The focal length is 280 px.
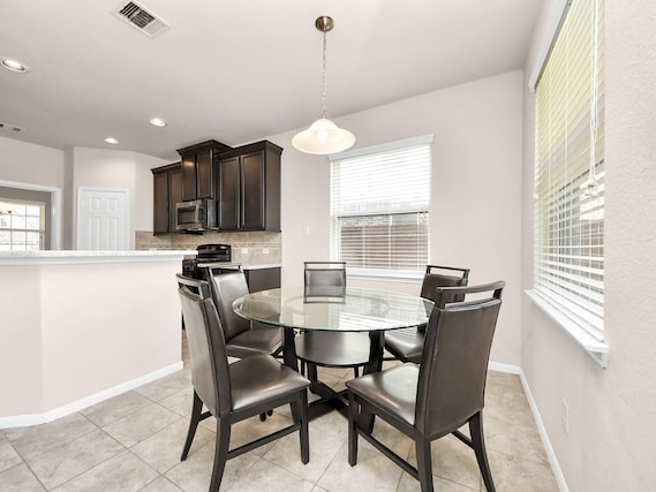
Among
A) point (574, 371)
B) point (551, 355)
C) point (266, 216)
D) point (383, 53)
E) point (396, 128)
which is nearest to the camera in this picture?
point (574, 371)

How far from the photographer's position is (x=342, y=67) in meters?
2.42

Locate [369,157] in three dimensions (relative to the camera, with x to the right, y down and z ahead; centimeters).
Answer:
(47, -101, 319)

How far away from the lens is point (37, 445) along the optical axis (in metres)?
1.54

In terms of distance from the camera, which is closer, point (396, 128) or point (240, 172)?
point (396, 128)

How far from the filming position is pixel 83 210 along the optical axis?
14.3ft

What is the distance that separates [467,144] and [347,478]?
107 inches

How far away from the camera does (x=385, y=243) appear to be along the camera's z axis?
123 inches

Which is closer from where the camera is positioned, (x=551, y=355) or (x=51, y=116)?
(x=551, y=355)

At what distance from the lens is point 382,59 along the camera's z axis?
232 centimetres

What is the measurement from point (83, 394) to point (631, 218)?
2.98m

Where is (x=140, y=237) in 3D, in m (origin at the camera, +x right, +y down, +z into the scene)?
(-3.21, -0.14, 4.76)

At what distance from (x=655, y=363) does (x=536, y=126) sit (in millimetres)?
1921

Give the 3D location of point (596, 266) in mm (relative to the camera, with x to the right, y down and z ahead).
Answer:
(1070, 82, 1135)

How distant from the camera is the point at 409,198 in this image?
9.73ft

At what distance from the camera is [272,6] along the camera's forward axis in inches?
70.8

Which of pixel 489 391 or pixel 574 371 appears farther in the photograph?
pixel 489 391

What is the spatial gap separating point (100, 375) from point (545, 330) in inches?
117

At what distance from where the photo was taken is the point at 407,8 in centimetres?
182

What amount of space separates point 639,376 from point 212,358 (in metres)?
1.35

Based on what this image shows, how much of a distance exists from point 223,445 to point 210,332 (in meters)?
0.51

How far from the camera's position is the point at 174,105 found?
122 inches

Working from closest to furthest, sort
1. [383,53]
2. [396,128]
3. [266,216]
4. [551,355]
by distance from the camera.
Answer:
1. [551,355]
2. [383,53]
3. [396,128]
4. [266,216]
